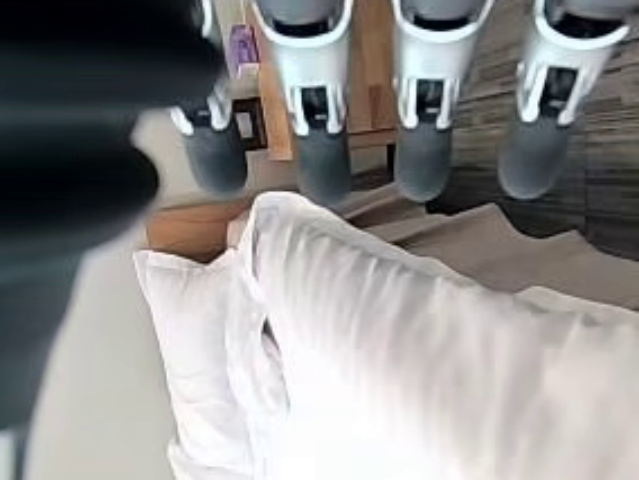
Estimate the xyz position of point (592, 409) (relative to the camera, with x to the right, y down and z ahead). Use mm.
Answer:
(144, 89, 369)

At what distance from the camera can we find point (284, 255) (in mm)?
788

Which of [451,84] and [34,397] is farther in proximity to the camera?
[451,84]

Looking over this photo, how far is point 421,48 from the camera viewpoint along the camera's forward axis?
147mm

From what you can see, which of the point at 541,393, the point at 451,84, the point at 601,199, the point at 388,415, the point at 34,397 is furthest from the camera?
the point at 601,199

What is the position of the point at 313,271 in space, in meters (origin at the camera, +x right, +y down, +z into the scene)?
(-0.006, 0.032, 0.703)

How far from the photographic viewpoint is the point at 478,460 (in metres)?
0.409

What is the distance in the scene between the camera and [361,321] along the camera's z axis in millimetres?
585

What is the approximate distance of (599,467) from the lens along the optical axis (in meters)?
0.345

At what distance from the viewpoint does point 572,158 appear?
1002 mm

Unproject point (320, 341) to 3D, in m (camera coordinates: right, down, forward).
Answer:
(0.001, 0.093, 0.643)

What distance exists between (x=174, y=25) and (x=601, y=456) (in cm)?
34.4

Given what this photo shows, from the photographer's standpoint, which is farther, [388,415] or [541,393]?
[388,415]

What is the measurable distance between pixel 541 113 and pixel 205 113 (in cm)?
6.9

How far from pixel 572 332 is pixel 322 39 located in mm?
322

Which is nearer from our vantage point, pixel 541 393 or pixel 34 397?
pixel 34 397

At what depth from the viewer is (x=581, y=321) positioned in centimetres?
41.8

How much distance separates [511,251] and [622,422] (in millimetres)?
356

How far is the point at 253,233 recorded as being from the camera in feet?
3.075

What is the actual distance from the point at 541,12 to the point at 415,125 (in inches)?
1.94

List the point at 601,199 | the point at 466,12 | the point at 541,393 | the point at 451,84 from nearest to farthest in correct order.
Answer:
the point at 466,12
the point at 451,84
the point at 541,393
the point at 601,199

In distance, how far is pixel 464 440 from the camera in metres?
0.425
